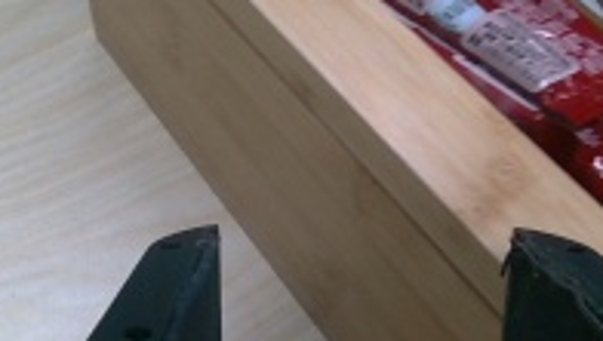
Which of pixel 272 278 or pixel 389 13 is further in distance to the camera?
pixel 272 278

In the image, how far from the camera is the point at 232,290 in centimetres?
19.5

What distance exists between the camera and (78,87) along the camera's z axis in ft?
0.787

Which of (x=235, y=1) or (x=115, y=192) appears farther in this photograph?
(x=115, y=192)

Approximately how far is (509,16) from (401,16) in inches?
1.05

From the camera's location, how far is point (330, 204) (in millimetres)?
150

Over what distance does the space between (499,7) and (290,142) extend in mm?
58

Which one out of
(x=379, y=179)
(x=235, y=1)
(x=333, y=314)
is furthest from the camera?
(x=333, y=314)

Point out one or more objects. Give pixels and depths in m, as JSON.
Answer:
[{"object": "red sachets", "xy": [521, 32], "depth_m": 0.152}]

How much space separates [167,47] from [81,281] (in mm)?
72

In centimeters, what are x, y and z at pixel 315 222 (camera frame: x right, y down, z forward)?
(0.3, 1.3, 16.1)

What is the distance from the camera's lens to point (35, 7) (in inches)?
10.36

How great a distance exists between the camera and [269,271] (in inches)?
7.87

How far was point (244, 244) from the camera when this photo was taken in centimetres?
20.5

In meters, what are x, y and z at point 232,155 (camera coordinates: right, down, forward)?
(-0.019, -0.004, 0.188)

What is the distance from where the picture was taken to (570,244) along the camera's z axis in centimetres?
9.0

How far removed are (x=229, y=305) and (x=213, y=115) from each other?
0.180 ft

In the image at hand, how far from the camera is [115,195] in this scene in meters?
0.213
